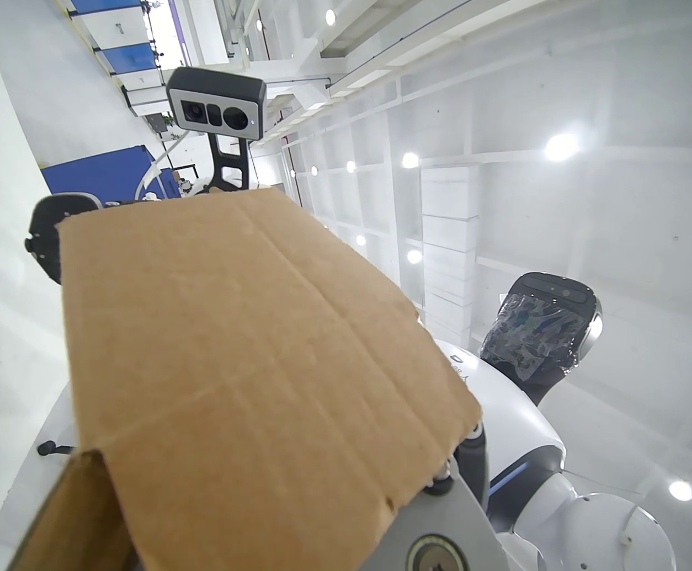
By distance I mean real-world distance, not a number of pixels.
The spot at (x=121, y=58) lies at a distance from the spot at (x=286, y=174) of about 15.2ft.
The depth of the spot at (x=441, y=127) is 18.1ft.
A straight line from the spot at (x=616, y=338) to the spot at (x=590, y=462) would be 7.5ft long.
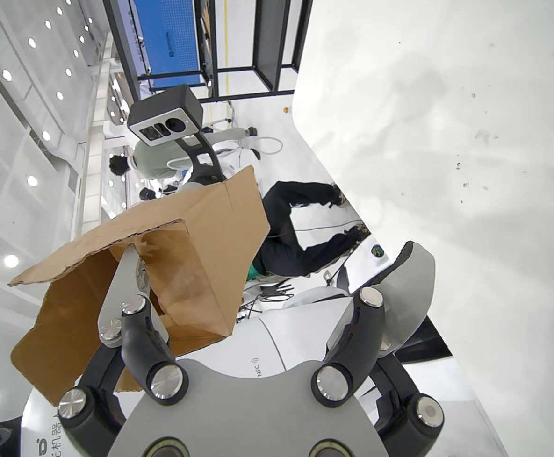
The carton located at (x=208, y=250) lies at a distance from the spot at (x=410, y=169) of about 0.9ft.
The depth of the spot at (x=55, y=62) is 11.5ft.
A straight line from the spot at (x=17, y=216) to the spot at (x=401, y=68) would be 15.0ft long.
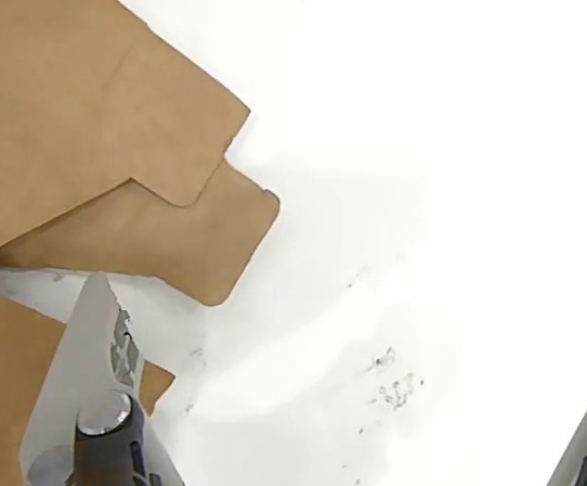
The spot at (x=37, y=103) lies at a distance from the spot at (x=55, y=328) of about 0.2ft.
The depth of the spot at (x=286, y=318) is 0.6ft.
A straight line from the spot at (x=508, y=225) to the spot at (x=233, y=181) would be 0.4ft long.
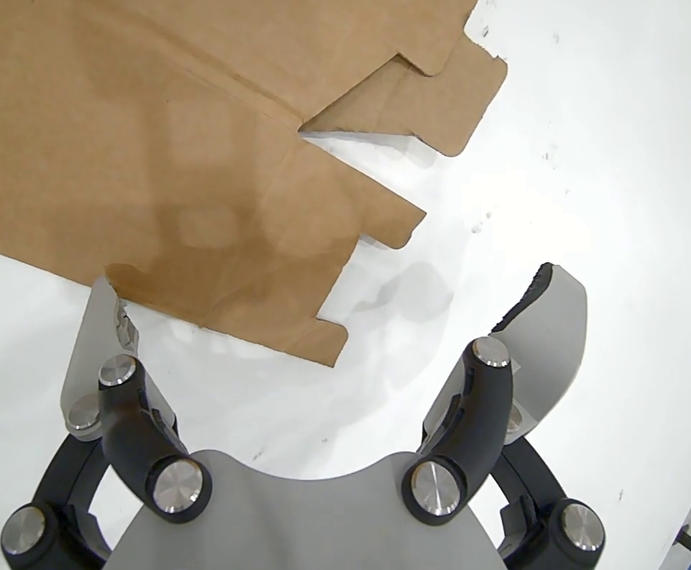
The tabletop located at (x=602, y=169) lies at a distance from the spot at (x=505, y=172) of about 0.2ft.
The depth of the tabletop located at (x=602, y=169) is 0.6ft.
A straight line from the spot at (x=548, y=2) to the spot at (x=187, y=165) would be 0.6ft long.
